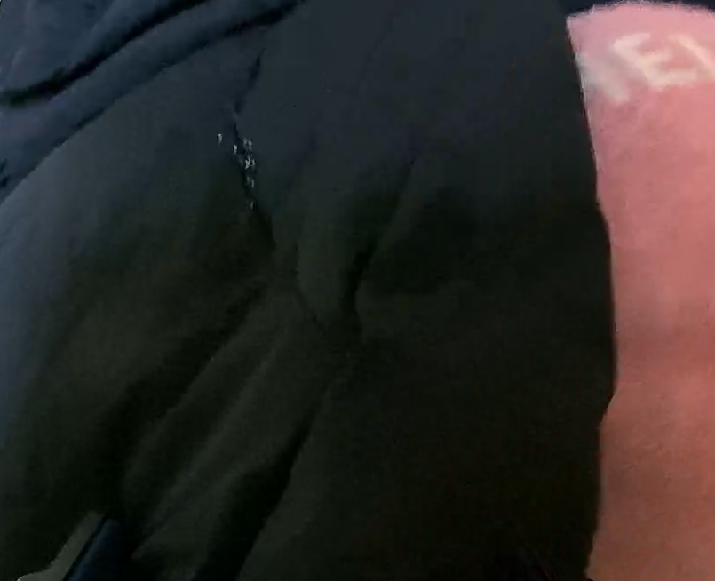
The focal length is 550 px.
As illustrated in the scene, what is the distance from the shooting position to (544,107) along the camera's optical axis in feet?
0.428

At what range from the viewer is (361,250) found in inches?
5.06

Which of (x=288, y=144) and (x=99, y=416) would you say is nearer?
(x=99, y=416)

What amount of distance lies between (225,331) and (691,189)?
121 mm

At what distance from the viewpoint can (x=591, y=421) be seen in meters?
0.102

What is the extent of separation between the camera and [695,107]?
127 millimetres

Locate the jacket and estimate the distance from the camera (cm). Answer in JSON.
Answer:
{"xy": [278, 266], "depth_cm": 14.0}

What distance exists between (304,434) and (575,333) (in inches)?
2.42

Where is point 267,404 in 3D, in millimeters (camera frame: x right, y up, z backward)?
(-20, -25, -116)

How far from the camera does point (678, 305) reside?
4.08 inches

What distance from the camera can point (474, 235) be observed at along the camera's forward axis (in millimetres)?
121

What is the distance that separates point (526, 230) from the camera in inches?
4.72

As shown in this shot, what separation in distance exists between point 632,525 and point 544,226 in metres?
0.067

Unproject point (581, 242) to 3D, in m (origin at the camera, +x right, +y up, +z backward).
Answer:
(0.051, 0.012, -0.117)

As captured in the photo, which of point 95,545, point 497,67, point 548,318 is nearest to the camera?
point 95,545

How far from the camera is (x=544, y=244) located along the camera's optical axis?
118 mm

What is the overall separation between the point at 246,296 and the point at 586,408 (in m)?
0.085

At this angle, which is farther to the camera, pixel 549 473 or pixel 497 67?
pixel 497 67
